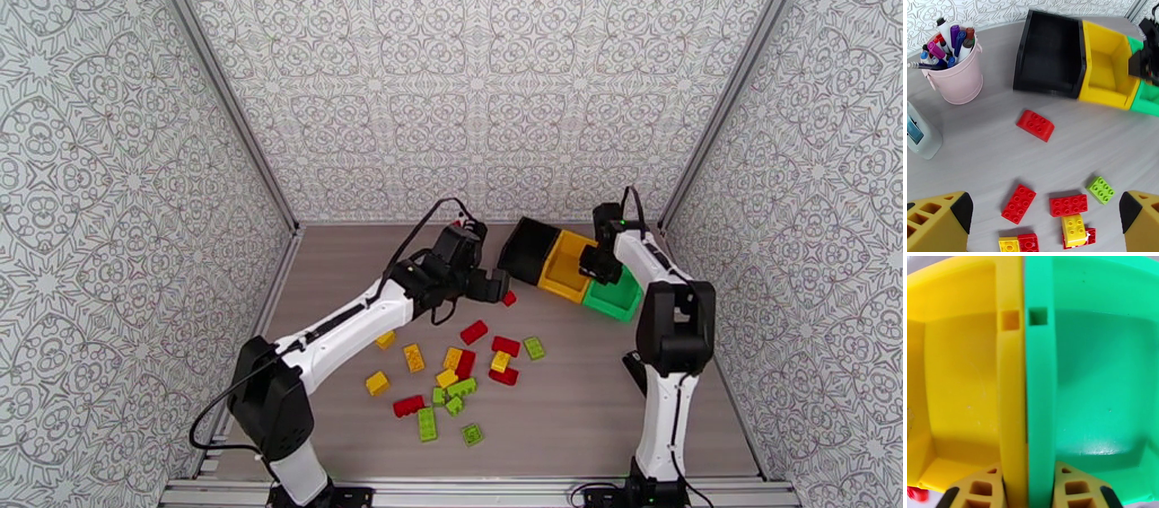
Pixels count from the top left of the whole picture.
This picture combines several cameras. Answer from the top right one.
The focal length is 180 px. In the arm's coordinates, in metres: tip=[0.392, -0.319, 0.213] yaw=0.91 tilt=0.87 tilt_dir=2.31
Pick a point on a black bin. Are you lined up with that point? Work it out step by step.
Black bin: at (1050, 54)
Spot straight below the gripper: (1017, 194)
Offset right in the image ≈ 0.059 m
Offset up in the image ≈ 0.293 m
Image right, in the arm's axes = (cos(yaw), sin(yaw)) = (cos(0.91), sin(0.91)) = (0.614, 0.790)
Image up, in the arm's axes = (-sin(yaw), cos(yaw)) = (-0.790, 0.614)
Move = offset right · image right + offset up · image up = 0.059 · (0.614, 0.790) + 0.293 · (-0.790, 0.614) = (-0.195, 0.227) m
Target = tip + move = (0.392, -0.319) + (-0.195, 0.227) = (0.197, -0.092) m
Distance to move = √((-0.195)² + 0.227²) = 0.299 m
Lined up (within 0.02 m)? 0.299 ≥ 0.02, so no
